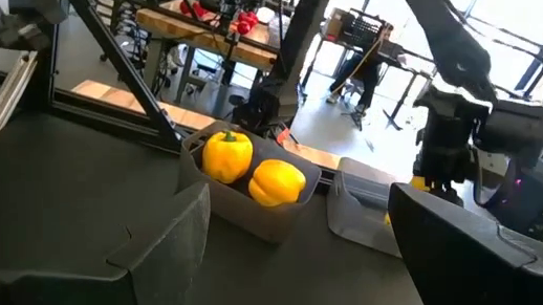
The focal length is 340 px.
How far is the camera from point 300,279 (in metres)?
0.451

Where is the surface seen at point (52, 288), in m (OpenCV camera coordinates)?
(-0.026, 0.016, 0.042)

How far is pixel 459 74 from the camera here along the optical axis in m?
0.403

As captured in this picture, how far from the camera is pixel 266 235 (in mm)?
484

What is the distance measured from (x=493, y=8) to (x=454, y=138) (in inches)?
195.10

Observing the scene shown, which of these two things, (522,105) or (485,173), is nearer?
(522,105)

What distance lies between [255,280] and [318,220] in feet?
0.607

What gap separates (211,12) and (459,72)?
137.1 centimetres

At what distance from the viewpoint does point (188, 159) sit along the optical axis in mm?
480

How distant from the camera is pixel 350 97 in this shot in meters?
4.393

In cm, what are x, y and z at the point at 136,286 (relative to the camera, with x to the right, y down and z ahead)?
(-2.4, 2.4, 6.1)

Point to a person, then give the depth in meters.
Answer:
(371, 60), 4.059 meters

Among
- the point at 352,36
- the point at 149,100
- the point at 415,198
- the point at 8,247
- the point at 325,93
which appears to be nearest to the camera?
the point at 415,198

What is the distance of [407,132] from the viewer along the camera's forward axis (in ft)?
14.070

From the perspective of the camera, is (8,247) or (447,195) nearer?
(8,247)

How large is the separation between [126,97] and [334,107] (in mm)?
3661

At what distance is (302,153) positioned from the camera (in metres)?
0.769

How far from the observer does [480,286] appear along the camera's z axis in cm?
6.7
